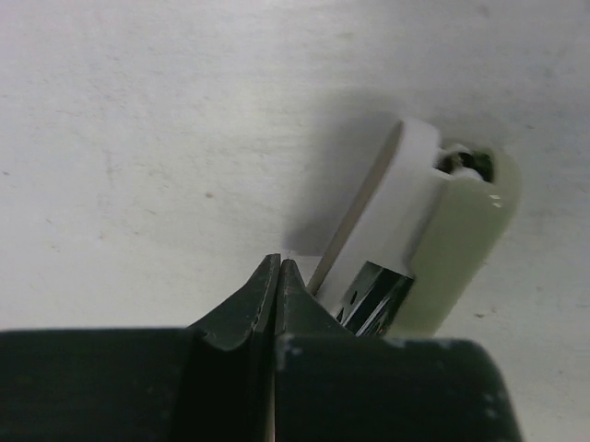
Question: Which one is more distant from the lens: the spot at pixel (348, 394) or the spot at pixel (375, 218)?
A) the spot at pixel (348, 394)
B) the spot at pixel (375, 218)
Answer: B) the spot at pixel (375, 218)

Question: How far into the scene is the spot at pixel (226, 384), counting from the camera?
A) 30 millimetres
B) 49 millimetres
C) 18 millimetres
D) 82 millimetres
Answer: B) 49 millimetres

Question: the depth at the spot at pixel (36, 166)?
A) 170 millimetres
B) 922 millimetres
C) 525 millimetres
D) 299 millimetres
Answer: A) 170 millimetres

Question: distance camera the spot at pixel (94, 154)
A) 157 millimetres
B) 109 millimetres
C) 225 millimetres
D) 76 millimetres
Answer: A) 157 millimetres

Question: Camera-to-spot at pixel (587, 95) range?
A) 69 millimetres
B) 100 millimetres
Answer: B) 100 millimetres

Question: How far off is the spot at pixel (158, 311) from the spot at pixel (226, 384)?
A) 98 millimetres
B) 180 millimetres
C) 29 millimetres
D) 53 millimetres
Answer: B) 180 millimetres

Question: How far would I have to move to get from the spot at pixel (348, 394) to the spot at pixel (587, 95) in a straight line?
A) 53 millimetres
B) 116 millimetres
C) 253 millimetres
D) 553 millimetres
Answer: B) 116 millimetres

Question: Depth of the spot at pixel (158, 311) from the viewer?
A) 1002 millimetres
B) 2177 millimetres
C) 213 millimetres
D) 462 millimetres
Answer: C) 213 millimetres

